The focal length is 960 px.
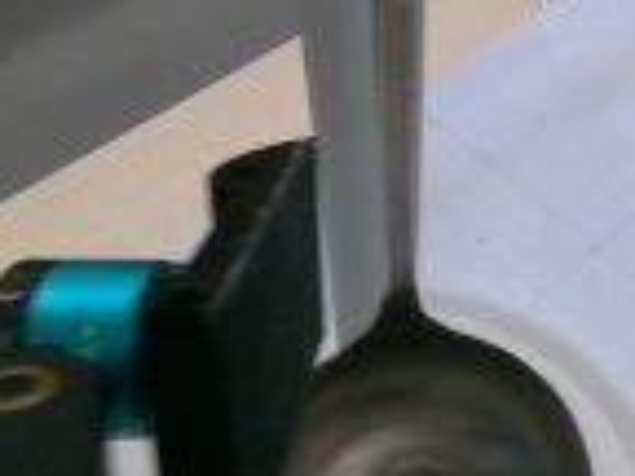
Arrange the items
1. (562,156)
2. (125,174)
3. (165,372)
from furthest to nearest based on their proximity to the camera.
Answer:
(125,174) > (562,156) > (165,372)

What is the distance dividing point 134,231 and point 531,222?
0.599ft

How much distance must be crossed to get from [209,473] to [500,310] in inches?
12.45

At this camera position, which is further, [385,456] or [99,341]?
[385,456]

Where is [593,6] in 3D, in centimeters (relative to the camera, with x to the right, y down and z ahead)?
(15.4, -13.0, 51.4)

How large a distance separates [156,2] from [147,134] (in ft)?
3.666

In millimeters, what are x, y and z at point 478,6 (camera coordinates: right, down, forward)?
(93, -133, 535)

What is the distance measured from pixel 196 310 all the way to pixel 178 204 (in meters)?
0.394

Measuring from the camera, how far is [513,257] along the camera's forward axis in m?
0.415

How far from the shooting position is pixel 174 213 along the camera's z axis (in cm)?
46.3

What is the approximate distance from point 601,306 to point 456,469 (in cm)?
23.0

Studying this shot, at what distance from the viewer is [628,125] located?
457mm

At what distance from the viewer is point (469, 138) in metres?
0.460

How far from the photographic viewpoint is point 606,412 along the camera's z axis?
35.6 cm

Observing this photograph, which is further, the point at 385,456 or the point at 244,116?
the point at 244,116

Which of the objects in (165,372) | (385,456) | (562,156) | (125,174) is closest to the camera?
(165,372)

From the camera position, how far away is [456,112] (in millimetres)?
471

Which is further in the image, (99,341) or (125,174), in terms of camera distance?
(125,174)

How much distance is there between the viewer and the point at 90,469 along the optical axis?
6.2 cm

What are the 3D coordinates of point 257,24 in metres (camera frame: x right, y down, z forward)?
(-0.088, -0.336, 1.510)

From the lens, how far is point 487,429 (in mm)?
188

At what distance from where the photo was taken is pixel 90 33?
1.527 meters
